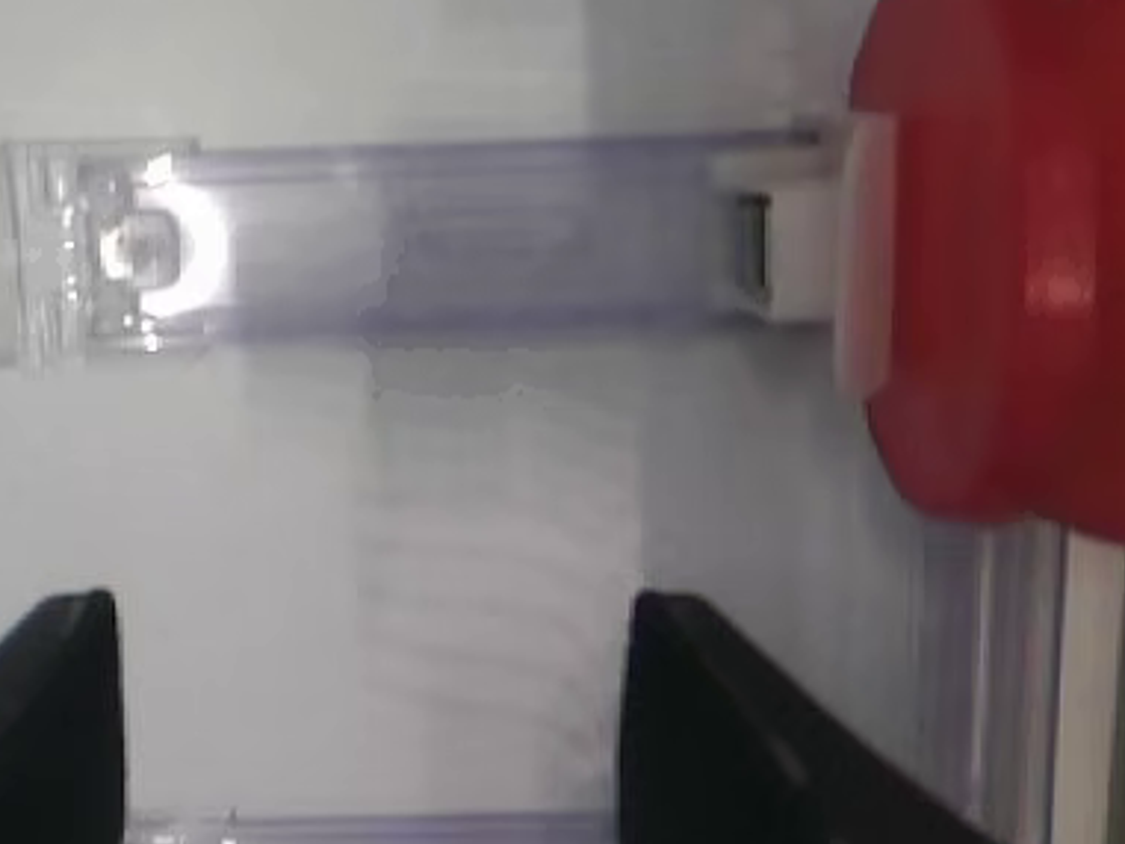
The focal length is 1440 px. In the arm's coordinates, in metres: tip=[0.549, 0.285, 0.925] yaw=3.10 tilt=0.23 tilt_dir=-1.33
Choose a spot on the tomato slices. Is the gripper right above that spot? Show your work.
Tomato slices: pixel (1082, 231)
Going straight down, the gripper lands at: (408, 349)
Offset right in the image ≈ 0.081 m
Offset up in the image ≈ 0.029 m
Image right, in the arm's axes = (cos(yaw), sin(yaw)) = (cos(3.10), sin(3.10)) = (-0.999, 0.042)
Image up, in the arm's axes = (-sin(yaw), cos(yaw)) = (-0.042, -0.999)
Move = offset right * image right + offset up * image up = 0.081 * (-0.999, 0.042) + 0.029 * (-0.042, -0.999) = (-0.082, -0.026) m
Goal = tip + move = (0.549, 0.285) + (-0.082, -0.026) = (0.467, 0.259) m
Distance to move = sqrt((-0.082)^2 + (-0.026)^2) = 0.086 m
Lined up (within 0.02 m)? 0.086 >= 0.02, so no
